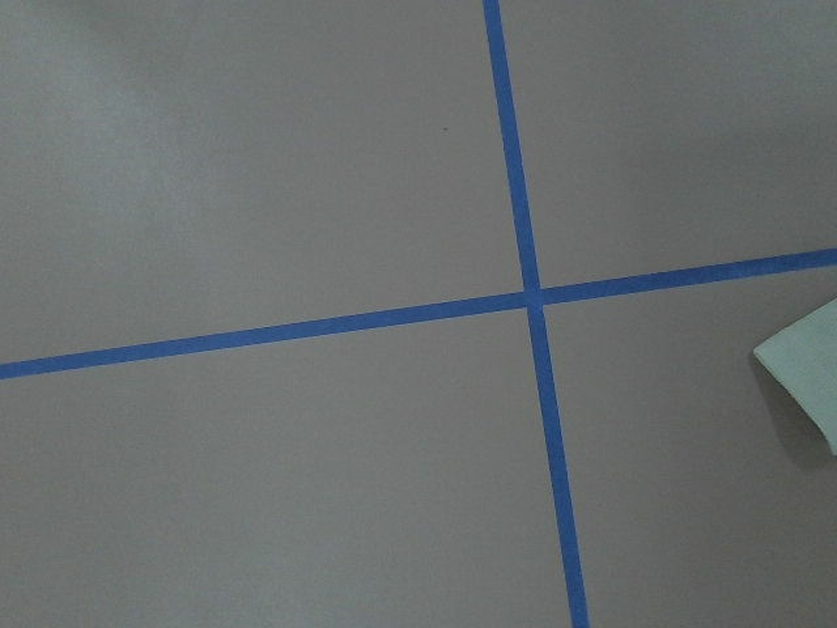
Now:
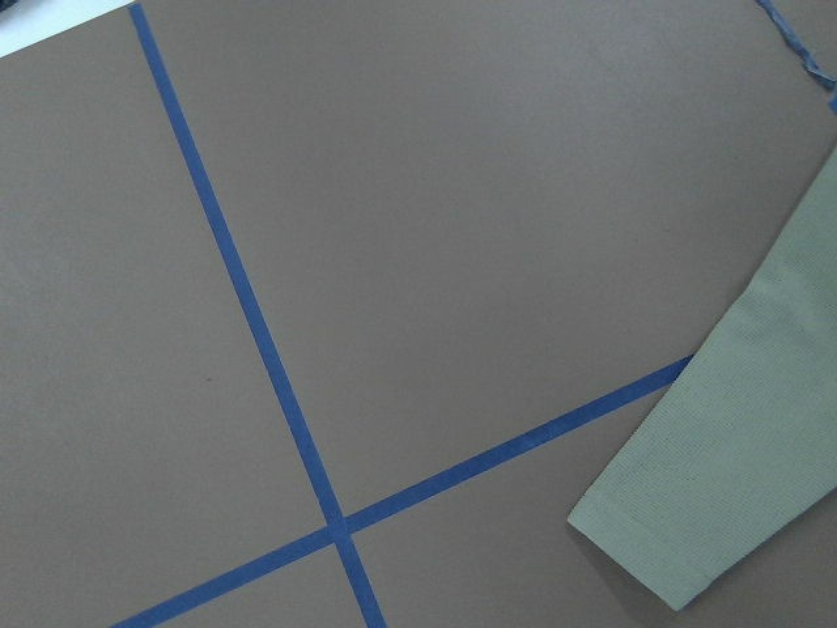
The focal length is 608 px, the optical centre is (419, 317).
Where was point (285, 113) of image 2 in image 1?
out of view
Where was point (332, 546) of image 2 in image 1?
[524, 309]
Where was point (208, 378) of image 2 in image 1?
[444, 128]
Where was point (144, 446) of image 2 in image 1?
[372, 175]
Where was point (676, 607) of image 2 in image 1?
[836, 453]
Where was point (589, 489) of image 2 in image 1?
[785, 329]
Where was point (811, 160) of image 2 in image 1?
out of view
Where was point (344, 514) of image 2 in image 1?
[542, 286]
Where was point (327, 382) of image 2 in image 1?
[557, 161]
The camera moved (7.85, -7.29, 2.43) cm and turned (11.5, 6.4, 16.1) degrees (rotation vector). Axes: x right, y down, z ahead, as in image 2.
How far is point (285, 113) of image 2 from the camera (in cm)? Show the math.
In image 1: out of view, so can't triangulate
Depth ≈ 41.4 cm
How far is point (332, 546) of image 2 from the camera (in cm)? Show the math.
In image 1: (524, 309)
Lens distortion: small
Without the rotation = (524, 309) rotated by (-11.5, -6.4, -16.1) degrees = (467, 411)
Parallax in x = 467 − 332 = 135 px
Pixels from centre = 467 − 419 = 48 px
Depth = (focal length × move right − pixels from centre × move ahead) ÷ parallax = (608 × 7.85 − 48 × 2.43) ÷ 135 = (4772.8 − 116.64) ÷ 135 = 4656.16 ÷ 135 = 34.5 cm
